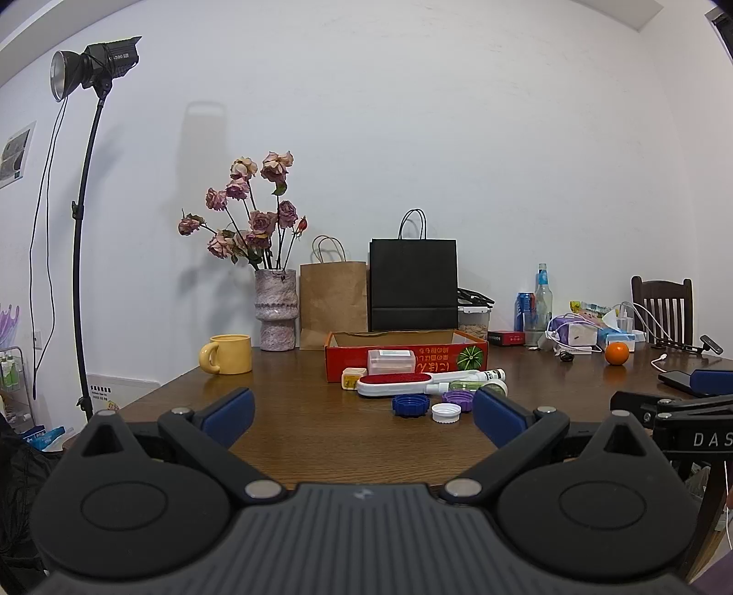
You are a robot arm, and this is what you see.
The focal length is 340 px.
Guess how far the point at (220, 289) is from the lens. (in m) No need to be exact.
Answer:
Maybe 1.08 metres.
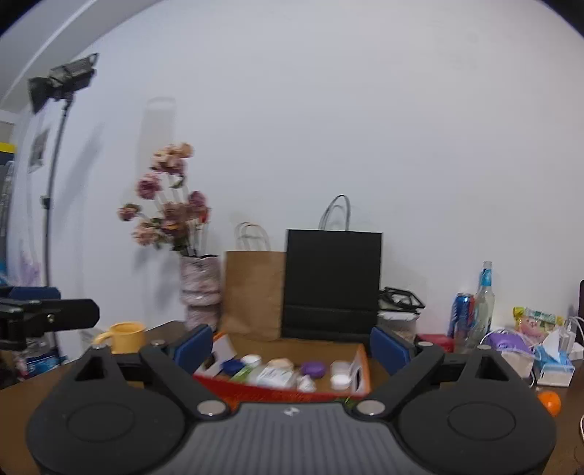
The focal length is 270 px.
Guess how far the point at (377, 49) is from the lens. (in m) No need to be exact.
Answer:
Maybe 0.70 metres.
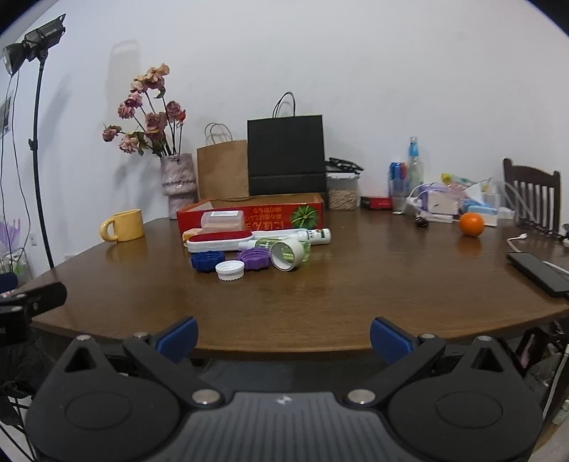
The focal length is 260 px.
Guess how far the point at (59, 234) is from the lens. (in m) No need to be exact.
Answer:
Maybe 1.11 metres.
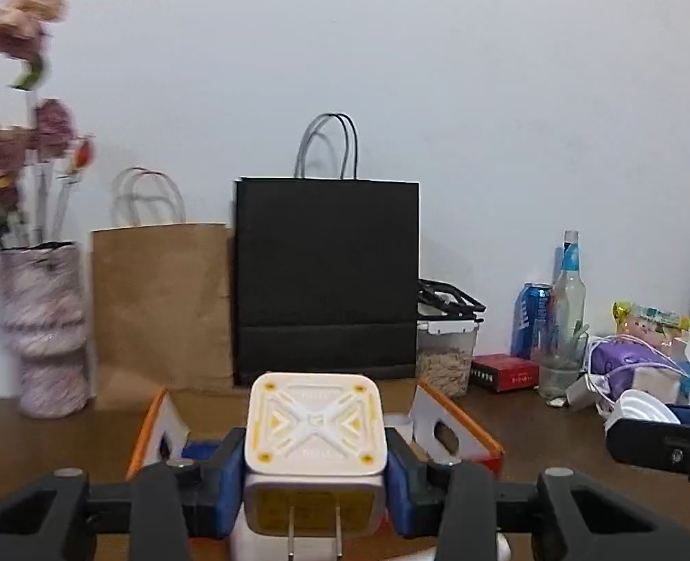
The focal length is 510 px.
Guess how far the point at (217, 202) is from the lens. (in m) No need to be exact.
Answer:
Maybe 0.75 metres.
